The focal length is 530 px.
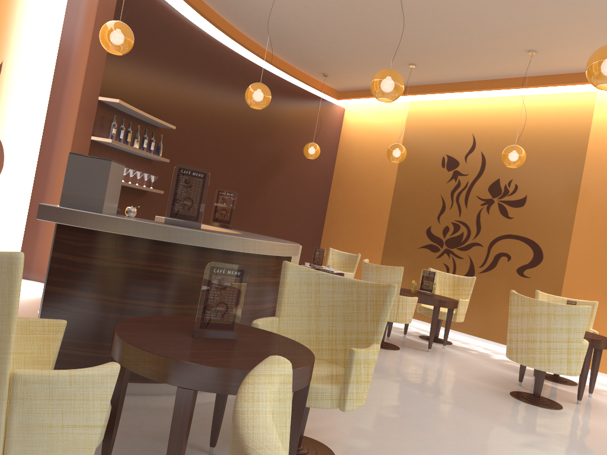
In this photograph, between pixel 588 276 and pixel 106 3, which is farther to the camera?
pixel 588 276

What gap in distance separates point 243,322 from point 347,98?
7.08m

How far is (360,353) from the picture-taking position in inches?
104

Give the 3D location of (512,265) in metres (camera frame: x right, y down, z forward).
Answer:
(3.11, 0.56, 7.83)

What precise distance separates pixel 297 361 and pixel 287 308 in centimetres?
102

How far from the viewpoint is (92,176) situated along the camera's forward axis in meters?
3.25

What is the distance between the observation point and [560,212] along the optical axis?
746 centimetres

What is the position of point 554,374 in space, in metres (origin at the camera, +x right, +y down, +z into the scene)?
(3.04, 1.78, 6.37)

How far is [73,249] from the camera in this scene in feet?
10.4

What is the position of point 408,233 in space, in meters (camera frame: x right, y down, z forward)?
(1.83, 0.10, 9.15)

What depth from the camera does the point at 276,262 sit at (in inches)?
160

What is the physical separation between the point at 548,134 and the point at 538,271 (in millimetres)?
2016

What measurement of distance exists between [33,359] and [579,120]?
7.59 metres

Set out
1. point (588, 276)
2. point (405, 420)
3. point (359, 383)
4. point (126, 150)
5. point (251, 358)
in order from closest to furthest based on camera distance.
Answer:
point (251, 358) → point (359, 383) → point (405, 420) → point (126, 150) → point (588, 276)

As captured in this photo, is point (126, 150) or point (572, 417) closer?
point (572, 417)

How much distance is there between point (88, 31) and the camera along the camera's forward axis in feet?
21.7

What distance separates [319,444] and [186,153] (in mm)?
5434

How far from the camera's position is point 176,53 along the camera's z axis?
23.3ft

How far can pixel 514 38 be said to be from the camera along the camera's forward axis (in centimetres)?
642

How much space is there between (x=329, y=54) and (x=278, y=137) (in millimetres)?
1807

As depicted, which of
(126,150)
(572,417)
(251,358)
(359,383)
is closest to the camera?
(251,358)

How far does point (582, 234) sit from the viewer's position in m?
7.23

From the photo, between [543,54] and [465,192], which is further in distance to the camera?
[465,192]
